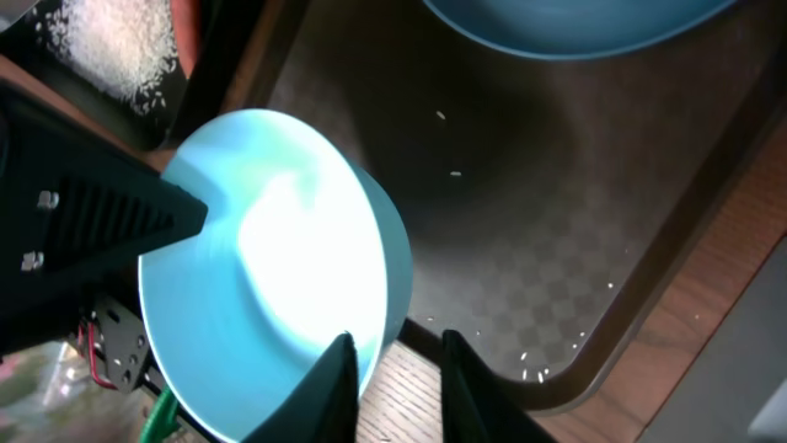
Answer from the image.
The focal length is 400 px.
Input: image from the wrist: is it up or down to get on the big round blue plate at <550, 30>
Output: Up.
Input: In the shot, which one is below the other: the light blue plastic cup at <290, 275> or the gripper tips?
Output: In the shot, the gripper tips are below the light blue plastic cup at <290, 275>.
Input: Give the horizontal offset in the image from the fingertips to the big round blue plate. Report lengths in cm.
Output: About 9.3 cm right.
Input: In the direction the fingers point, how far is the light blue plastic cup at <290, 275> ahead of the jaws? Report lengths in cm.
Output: 8.7 cm in the pointing direction.
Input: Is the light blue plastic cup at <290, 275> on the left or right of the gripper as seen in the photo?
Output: Confirmed: left.
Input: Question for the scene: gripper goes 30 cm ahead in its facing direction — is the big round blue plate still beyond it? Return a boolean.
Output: false
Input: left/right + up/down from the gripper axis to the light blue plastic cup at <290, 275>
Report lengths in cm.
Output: The gripper should go 4.7 cm left and 3.0 cm down.
